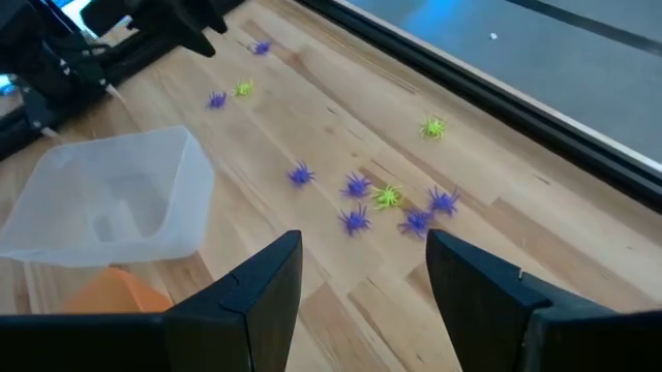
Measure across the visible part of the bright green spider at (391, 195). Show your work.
True span ≈ 2.5 cm
Edges: (375, 199), (400, 194)
Apparent span = √((400 − 375)² + (199 − 194)²) = 25 px
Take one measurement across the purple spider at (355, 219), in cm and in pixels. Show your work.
True span ≈ 2.4 cm
Edges: (343, 224), (366, 216)
Apparent span = √((366 − 343)² + (224 − 216)²) = 24 px
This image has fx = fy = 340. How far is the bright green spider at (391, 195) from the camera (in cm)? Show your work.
Depth = focal length × true span / apparent span = 340 × 2.5 / 25 = 34.0 cm
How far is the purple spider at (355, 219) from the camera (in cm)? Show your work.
Depth = focal length × true span / apparent span = 340 × 2.4 / 24 = 34.0 cm
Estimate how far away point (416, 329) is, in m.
0.262
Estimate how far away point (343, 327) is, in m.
0.275
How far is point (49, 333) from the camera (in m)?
0.034
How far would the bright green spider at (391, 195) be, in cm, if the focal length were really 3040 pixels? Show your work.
Depth = focal length × true span / apparent span = 3040 × 2.5 / 25 = 304.0 cm
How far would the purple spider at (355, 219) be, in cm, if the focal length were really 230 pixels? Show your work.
Depth = focal length × true span / apparent span = 230 × 2.4 / 24 = 23.0 cm
